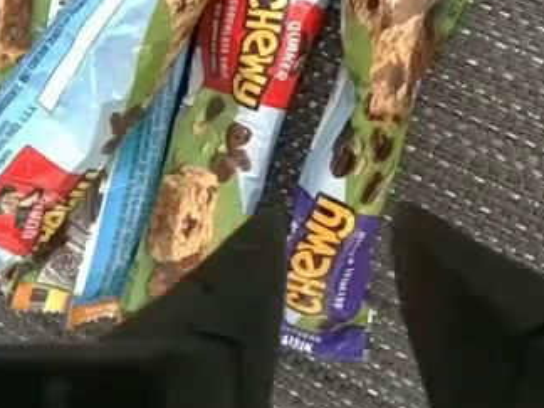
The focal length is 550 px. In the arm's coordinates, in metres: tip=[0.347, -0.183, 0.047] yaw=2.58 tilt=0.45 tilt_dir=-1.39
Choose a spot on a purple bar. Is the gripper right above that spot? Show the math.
Purple bar: at (371, 91)
Going straight down, the gripper lands at: (371, 212)
Gap right in the image ≈ -0.001 m
Gap up in the image ≈ 0.029 m
Image right, in the arm's axes = (cos(yaw), sin(yaw)) = (cos(2.58), sin(2.58)) = (-0.846, 0.533)
Image up, in the arm's axes = (-sin(yaw), cos(yaw)) = (-0.533, -0.846)
Move = gap right · image right + gap up · image up = -0.001 · (-0.846, 0.533) + 0.029 · (-0.533, -0.846) = (-0.015, -0.025) m
Target = tip + move = (0.347, -0.183) + (-0.015, -0.025) = (0.332, -0.208) m
Distance to move = √((-0.015)² + (-0.025)²) = 0.029 m
Lined up (within 0.02 m)? 0.029 ≥ 0.02, so no
